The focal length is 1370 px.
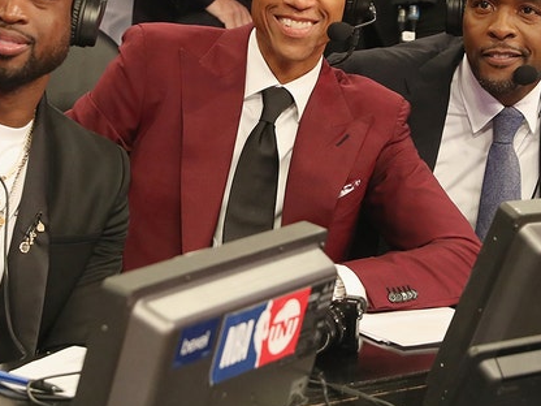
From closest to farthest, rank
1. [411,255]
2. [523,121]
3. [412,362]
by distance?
[412,362]
[411,255]
[523,121]

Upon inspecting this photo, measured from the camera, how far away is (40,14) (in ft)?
8.31

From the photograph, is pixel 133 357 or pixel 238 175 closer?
pixel 133 357

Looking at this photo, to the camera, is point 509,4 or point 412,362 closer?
point 412,362

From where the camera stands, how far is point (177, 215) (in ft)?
9.42

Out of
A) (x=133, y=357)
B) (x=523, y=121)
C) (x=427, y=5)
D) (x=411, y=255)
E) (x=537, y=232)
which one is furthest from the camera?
(x=427, y=5)

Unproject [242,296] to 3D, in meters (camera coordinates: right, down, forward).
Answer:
(-0.03, 0.10, 1.46)

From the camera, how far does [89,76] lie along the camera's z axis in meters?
3.35

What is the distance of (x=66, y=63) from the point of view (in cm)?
332

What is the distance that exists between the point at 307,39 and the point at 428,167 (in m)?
0.47

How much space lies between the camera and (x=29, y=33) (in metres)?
2.51

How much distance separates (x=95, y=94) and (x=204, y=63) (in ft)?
0.81

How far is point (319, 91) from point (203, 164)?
31 centimetres

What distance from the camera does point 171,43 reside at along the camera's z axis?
2.98 meters

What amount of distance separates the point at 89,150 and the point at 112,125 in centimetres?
33

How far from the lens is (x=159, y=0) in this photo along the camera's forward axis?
4.03 m

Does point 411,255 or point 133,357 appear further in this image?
point 411,255

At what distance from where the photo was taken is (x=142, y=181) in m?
2.89

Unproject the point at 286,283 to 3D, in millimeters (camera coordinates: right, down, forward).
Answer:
(18, 89, 1538)

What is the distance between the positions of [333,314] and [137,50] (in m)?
0.92

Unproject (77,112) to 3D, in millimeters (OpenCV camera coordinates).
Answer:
(-420, -197, 2962)

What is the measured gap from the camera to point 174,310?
1.39 m

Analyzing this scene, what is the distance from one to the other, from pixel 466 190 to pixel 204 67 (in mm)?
723
